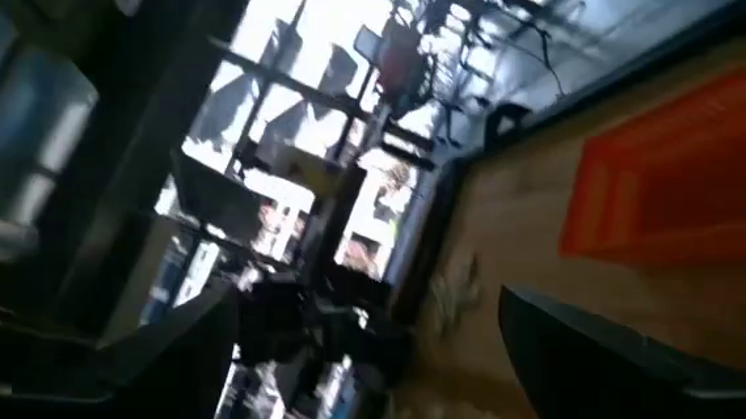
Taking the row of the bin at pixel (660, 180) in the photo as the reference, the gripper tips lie below it.
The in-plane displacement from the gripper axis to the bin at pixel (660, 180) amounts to 9.7 inches right and 1.0 inches down.
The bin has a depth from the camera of 13.0 inches.
